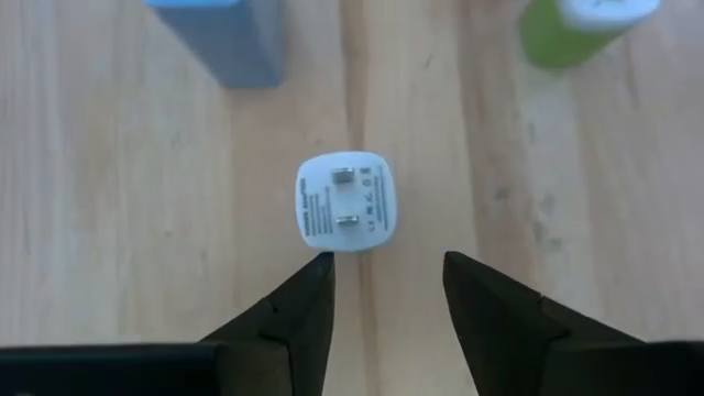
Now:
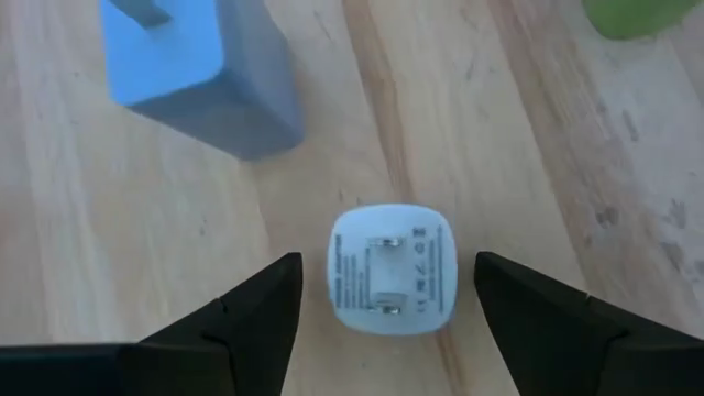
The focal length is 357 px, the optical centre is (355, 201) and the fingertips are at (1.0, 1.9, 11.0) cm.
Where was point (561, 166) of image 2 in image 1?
[479, 151]
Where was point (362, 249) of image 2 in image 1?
[323, 188]
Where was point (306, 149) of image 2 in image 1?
[283, 91]
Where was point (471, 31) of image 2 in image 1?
[435, 31]
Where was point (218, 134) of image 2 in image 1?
[214, 56]
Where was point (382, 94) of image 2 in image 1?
[355, 62]
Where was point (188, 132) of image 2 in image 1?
[190, 46]
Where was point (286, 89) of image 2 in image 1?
[277, 35]
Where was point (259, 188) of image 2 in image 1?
[232, 117]
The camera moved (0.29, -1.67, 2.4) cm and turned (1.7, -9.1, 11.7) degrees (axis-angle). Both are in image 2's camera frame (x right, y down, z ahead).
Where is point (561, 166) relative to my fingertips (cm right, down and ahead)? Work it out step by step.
Match in image 1: (479, 151)
Lens distortion: small
With the camera's turn undone = (479, 151) rotated by (-1.7, 9.1, -11.7) degrees = (533, 127)
Parallax in y = 127 − 166 = -39 px
Pixels from centre = 127 − 201 = -74 px
Depth = (focal length × move down − pixels from centre × move ahead) / parallax = (357 × (-1.67) − (-74) × 2.4) / (-39) = (-596.19 − (-177.6)) / (-39) = -418.59 / (-39) = 10.7 cm
Right of the camera = (x − centre x) × depth / focal length = (561 − 355) × 10.7 / 357 = 6.2 cm
Down from the camera = (y − centre y) × depth / focal length = (166 − 201) × 10.7 / 357 = -1.0 cm
Offset = (right, down, depth) − fingertips = (6.2, -1.0, 10.7) − (1.0, 1.9, 11.0) = (5.2, -2.9, -0.3) cm
Between the fingers? no
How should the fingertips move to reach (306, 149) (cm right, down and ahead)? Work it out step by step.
Match in image 1: (283, 91)
Lens distortion: small
With the camera's turn undone = (283, 91) rotated by (-1.7, 9.1, -11.7) degrees = (322, 115)
Parallax in y = 115 − 149 = -34 px
Pixels from centre = 115 − 201 = -86 px
Depth = (focal length × move down − pixels from centre × move ahead) / parallax = (357 × (-1.67) − (-86) × 2.4) / (-34) = (-596.19 − (-206.4)) / (-34) = -389.79 / (-34) = 11.5 cm
Right of the camera = (x − centre x) × depth / focal length = (306 − 355) × 11.5 / 357 = -1.6 cm
Down from the camera = (y − centre y) × depth / focal length = (149 − 201) × 11.5 / 357 = -1.7 cm
Offset = (right, down, depth) − fingertips = (-1.6, -1.7, 11.5) − (1.0, 1.9, 11.0) = (-2.6, -3.6, 0.5) cm
Between the fingers? no
